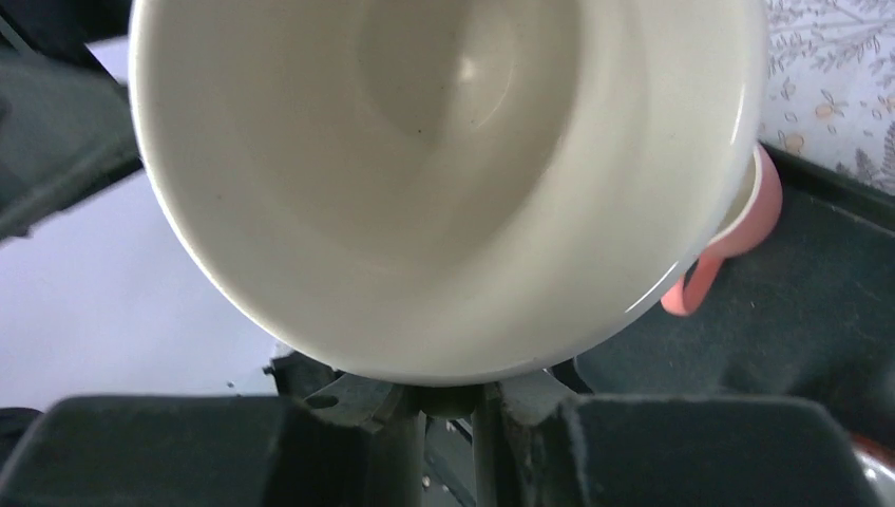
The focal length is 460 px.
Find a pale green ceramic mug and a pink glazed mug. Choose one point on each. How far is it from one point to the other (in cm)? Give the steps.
Pale green ceramic mug: pixel (443, 180), depth ≈ 12.6 cm
Pink glazed mug: pixel (755, 205), depth ≈ 23.3 cm
Gap across the image ≈ 15.9 cm
Depth gap = 23.3 - 12.6 = 10.7 cm
Distance = sqrt(gap across the image^2 + depth gap^2) = sqrt(15.9^2 + 10.7^2) = 19.2 cm
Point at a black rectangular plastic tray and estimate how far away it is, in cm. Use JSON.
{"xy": [824, 297], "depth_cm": 28.7}
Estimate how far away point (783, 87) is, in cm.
31.5
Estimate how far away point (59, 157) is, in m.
0.124
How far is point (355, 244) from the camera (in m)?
0.102
